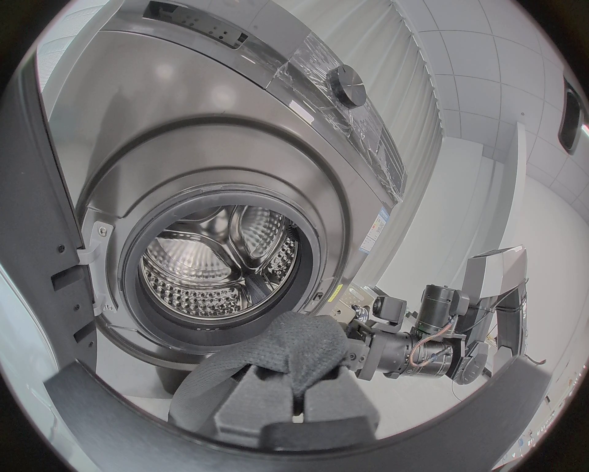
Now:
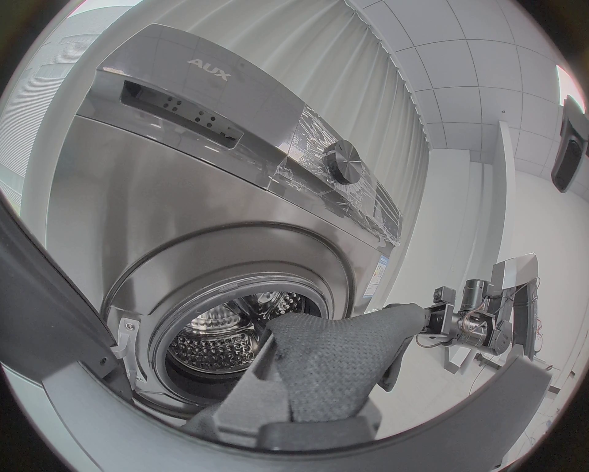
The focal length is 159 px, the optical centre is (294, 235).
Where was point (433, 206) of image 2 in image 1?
[439, 192]
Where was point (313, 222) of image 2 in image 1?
[310, 136]
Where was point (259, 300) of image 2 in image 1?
[252, 254]
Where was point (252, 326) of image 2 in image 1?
[243, 281]
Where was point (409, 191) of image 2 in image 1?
[416, 172]
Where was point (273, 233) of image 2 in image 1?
[266, 138]
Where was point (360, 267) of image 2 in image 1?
[359, 209]
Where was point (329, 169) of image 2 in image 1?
[331, 86]
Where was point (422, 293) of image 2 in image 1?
[416, 276]
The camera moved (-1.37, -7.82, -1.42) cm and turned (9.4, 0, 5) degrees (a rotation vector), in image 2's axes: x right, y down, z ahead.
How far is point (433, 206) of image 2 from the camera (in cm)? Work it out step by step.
Same point in image 1: (439, 192)
Lens distortion: too large to triangulate
Estimated depth: about 182.9 cm
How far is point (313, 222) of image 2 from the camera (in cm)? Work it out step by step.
Same point in image 1: (310, 136)
Lens distortion: too large to triangulate
Estimated depth: about 22.1 cm
